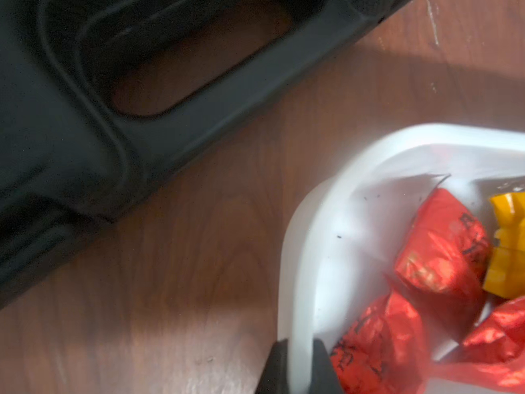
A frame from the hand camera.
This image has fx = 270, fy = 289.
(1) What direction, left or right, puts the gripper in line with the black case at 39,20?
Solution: left
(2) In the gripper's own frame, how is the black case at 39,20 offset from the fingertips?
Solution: 5.6 cm to the left, 9.3 cm up and 0.6 cm forward
